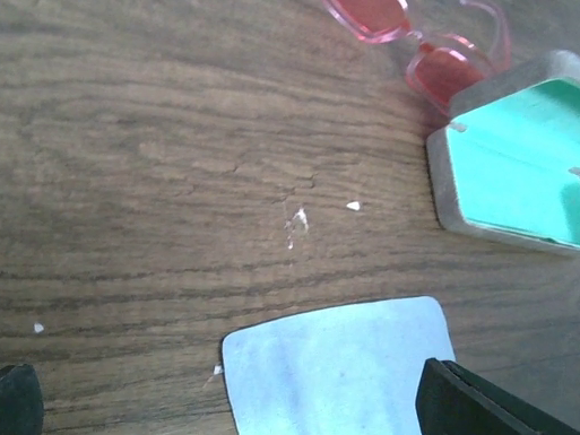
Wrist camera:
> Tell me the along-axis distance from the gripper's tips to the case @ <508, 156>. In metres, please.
Around 0.231 metres to go.
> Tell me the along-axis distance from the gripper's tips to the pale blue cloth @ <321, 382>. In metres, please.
Around 0.076 metres to go.
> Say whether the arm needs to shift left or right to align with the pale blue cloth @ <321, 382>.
Right for the pale blue cloth @ <321, 382>.
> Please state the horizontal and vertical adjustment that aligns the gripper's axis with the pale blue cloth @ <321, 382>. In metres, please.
It's 0.041 metres right and 0.072 metres down.
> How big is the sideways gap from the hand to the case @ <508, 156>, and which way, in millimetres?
Should be 197 millimetres right.
